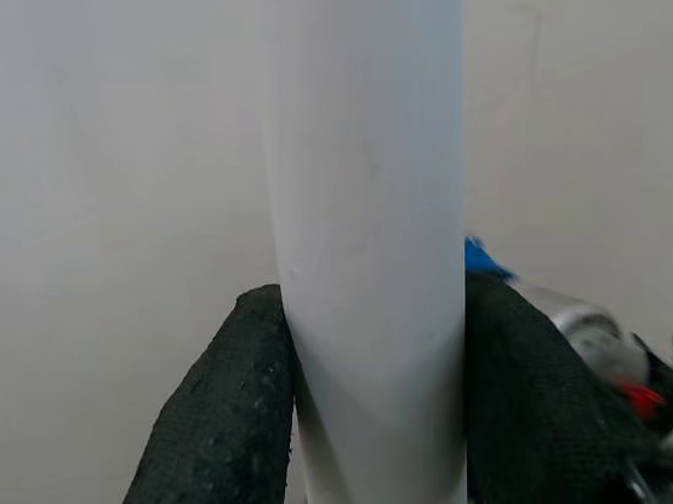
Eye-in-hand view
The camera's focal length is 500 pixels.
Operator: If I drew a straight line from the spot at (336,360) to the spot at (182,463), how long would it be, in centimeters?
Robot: About 2.8 centimeters apart.
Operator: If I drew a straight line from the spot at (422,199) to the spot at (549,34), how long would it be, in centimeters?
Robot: About 37.3 centimeters apart.
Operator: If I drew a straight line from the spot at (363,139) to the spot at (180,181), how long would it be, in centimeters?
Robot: About 27.5 centimeters apart.
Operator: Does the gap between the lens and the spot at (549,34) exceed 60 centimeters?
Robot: No
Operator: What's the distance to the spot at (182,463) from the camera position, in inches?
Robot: Estimated at 2.2 inches.
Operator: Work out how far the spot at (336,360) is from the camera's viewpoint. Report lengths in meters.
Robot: Roughly 0.076 meters from the viewpoint.
